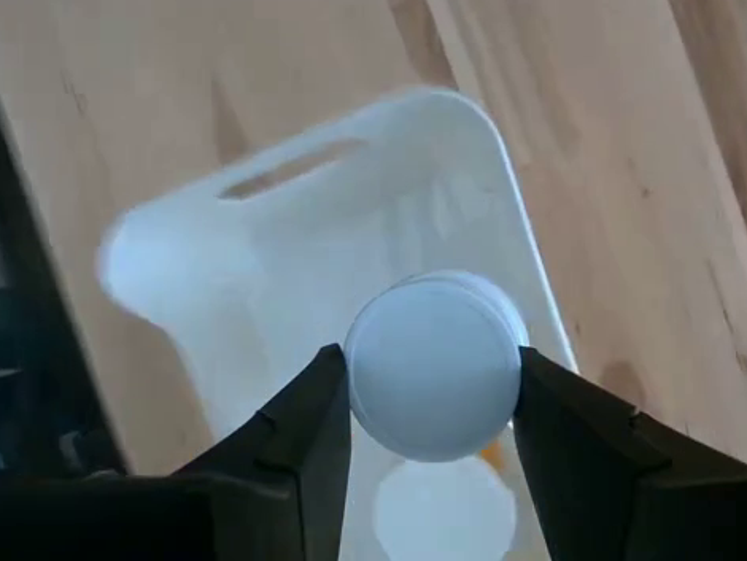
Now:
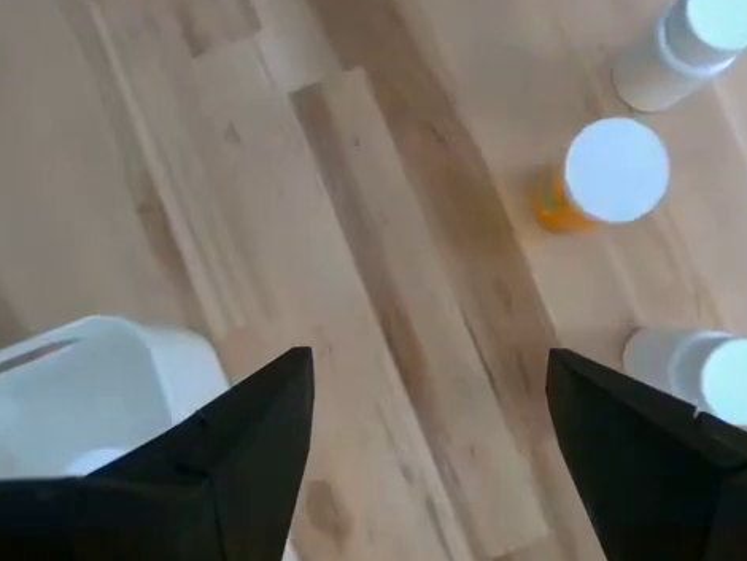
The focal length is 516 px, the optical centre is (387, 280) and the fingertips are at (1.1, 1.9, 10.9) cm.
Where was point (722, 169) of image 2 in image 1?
out of view
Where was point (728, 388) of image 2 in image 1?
out of view
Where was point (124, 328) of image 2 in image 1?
[468, 109]
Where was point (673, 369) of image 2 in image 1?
out of view
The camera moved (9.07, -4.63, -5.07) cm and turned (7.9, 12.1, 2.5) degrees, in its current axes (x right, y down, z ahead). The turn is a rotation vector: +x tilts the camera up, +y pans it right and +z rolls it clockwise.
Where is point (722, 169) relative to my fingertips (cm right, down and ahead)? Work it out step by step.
Same point in image 1: out of view, so can't triangulate
Estimated depth ≈ 28.3 cm
Right of the camera ≈ 18.6 cm
Down from the camera ≈ -6.2 cm
Offset = (right, down, depth) - fingertips = (18.6, -6.2, 28.3) - (1.1, 1.9, 10.9) = (17.5, -8.1, 17.4) cm
If I closed now, would that point be between the fingertips? no
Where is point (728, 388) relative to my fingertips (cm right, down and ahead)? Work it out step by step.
Same point in image 1: out of view, so can't triangulate
Estimated depth ≈ 20.2 cm
Right of the camera ≈ 13.5 cm
Down from the camera ≈ 4.3 cm
Offset = (right, down, depth) - fingertips = (13.5, 4.3, 20.2) - (1.1, 1.9, 10.9) = (12.4, 2.4, 9.3) cm
If I closed now, would that point be between the fingertips? no
